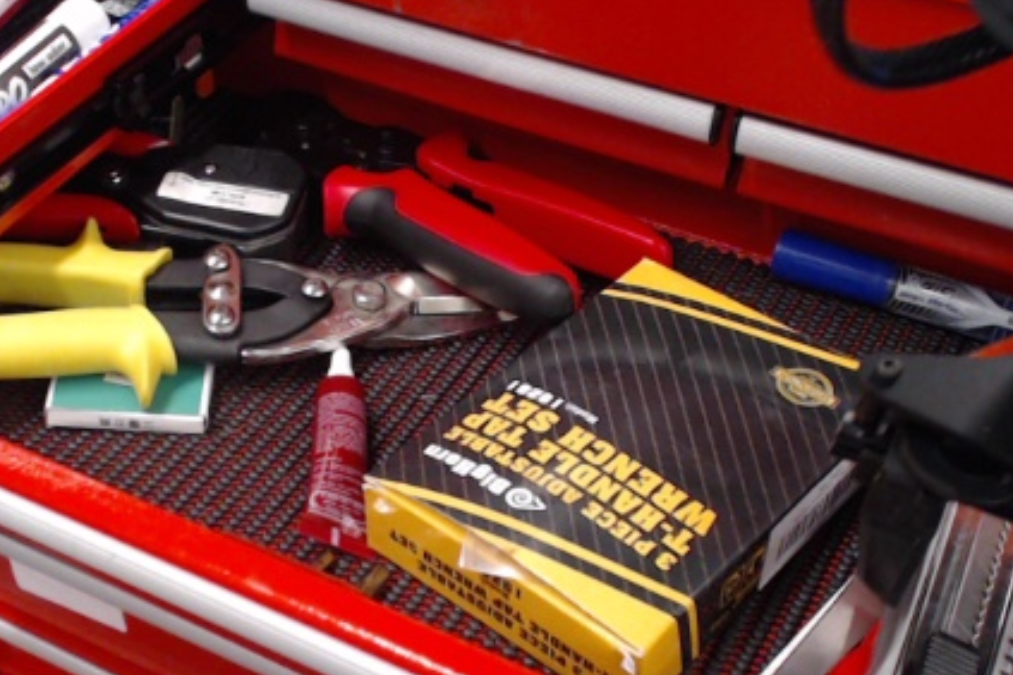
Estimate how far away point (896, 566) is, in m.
0.350
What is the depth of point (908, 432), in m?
0.325
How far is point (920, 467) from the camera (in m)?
0.324
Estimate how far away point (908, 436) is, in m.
0.325
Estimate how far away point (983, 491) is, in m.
0.329
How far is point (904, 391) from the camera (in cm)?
31.8
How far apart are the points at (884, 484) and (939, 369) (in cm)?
2.8
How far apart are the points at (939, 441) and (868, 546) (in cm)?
3.6
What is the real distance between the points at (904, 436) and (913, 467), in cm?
0.7
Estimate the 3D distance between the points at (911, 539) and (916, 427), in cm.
2.9
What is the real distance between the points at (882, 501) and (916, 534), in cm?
1.2
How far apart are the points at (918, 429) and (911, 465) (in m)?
0.008
